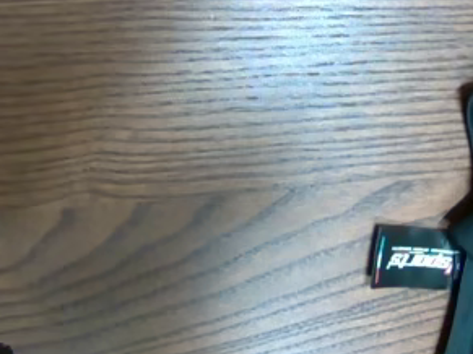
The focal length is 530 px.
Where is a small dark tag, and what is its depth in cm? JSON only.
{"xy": [418, 260], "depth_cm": 24.7}
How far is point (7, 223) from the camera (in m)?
0.217
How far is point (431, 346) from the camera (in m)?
0.261
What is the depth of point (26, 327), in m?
0.228
